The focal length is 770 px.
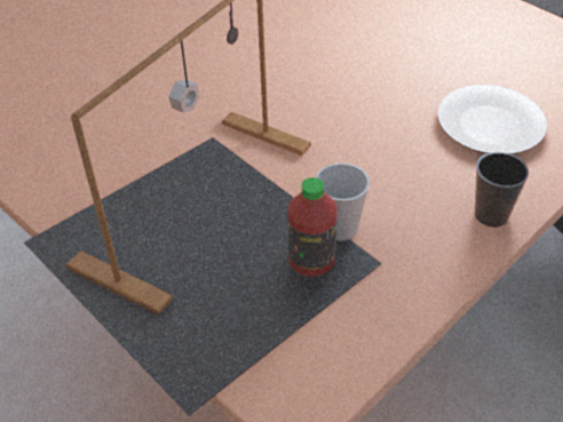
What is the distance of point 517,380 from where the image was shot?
200.5 cm

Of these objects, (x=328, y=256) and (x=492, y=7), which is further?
(x=492, y=7)

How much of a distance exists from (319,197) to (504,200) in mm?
288

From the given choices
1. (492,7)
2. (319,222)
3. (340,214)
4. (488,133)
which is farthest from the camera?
(492,7)

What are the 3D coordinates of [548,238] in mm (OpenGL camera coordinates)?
(842, -88, -2354)

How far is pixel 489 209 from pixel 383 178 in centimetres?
18.7

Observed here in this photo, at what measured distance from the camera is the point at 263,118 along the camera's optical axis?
126.8 cm

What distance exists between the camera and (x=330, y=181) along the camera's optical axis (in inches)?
44.08

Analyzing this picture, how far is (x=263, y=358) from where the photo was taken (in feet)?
3.264

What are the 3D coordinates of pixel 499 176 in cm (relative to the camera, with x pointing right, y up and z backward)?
(33.3, 5.2, -114.4)

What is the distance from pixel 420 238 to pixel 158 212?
39.7cm

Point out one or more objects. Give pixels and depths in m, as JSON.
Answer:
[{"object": "cup", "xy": [496, 197], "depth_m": 1.089}, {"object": "nut", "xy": [184, 96], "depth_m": 1.044}, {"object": "bottle", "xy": [311, 229], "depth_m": 1.015}]

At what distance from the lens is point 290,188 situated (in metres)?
1.214

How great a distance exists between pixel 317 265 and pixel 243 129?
334mm

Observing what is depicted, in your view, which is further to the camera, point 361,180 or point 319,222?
point 361,180

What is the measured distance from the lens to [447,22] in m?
1.551

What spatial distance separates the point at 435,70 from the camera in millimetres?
1432

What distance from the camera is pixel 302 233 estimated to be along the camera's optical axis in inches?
40.37
